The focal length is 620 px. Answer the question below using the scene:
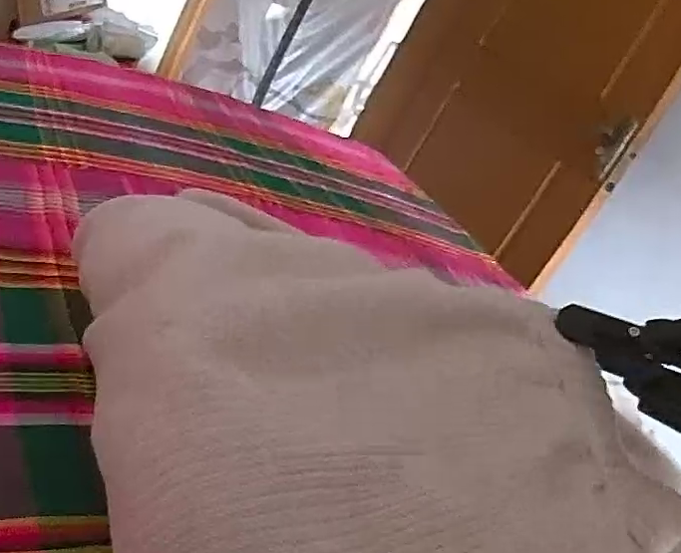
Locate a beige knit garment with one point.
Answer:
(343, 451)

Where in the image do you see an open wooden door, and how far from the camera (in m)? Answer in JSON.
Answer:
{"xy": [572, 32], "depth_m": 1.488}

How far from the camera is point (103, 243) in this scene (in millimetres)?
218

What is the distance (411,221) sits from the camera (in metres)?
0.589

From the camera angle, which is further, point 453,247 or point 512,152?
point 512,152

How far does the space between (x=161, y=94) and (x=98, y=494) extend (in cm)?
48.8

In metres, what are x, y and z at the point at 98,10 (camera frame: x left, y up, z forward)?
(0.477, 0.602, 1.170)

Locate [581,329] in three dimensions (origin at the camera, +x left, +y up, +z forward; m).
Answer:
(-0.115, -0.019, 0.277)

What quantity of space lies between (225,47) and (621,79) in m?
1.151

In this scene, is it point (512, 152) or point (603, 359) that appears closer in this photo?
point (603, 359)

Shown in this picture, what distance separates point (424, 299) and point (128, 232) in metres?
0.114

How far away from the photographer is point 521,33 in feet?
5.405

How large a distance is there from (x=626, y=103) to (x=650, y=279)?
464 mm

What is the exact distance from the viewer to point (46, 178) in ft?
1.038

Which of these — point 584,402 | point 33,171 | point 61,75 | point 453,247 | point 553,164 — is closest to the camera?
point 584,402

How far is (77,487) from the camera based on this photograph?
0.163 metres

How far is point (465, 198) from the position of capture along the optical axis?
1.714 meters

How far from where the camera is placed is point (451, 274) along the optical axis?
513 mm

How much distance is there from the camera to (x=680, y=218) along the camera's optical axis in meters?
1.446
